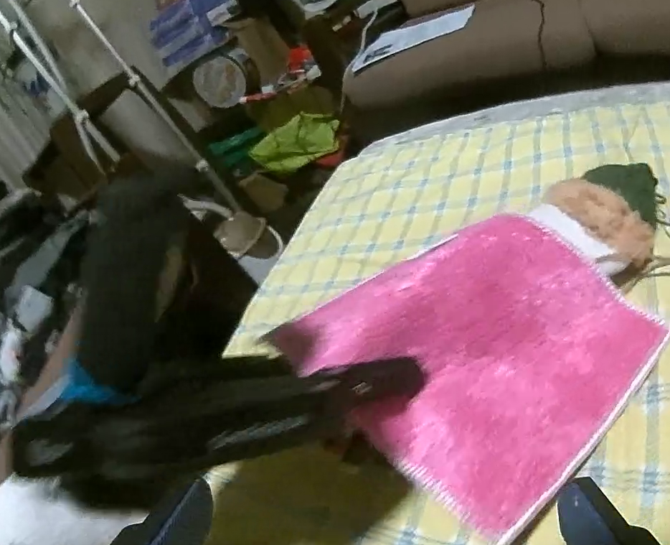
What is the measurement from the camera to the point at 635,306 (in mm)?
198

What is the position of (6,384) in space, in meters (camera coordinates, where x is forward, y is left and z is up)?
(0.636, 0.620, -0.169)

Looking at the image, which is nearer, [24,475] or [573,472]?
[24,475]

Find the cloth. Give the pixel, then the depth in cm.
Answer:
(503, 369), 20.6 cm

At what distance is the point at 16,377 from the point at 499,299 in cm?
82.1

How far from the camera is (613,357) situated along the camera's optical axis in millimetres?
186

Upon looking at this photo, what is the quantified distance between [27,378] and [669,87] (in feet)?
3.422

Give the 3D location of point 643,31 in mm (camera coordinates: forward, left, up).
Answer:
(626, -574, 518)

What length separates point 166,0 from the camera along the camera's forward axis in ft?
5.004

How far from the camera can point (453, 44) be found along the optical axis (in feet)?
2.850

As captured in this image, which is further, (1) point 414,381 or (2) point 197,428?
(1) point 414,381

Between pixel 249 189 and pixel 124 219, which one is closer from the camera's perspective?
pixel 124 219

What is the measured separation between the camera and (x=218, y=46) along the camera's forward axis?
1.510 meters

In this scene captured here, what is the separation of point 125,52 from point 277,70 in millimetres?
645

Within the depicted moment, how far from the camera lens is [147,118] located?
144.7 centimetres

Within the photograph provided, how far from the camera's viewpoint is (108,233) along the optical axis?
0.443 feet

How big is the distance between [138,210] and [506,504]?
0.190 meters

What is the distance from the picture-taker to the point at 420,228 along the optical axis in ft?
1.233

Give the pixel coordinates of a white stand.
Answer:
[74,0]
